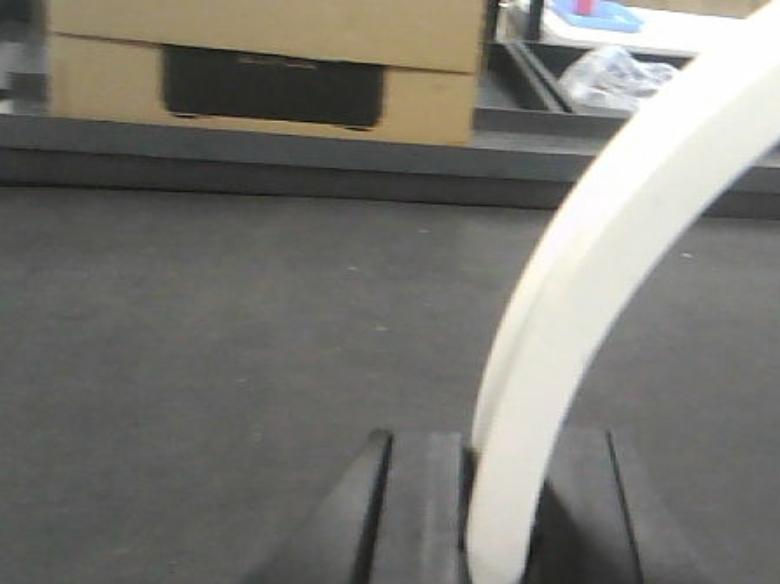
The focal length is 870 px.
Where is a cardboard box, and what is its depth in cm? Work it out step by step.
Location: (184, 21)
Opposite edges: (47, 8), (479, 52)
Apparent size = sqrt((479 - 47)**2 + (52 - 8)**2) = 434 px
Real size ~ 44.7 cm
Distance = focal length * real size / apparent size = 870 * 44.7 / 434 = 89.6 cm
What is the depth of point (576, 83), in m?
1.766
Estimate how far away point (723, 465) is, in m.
0.677
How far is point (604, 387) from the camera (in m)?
0.749
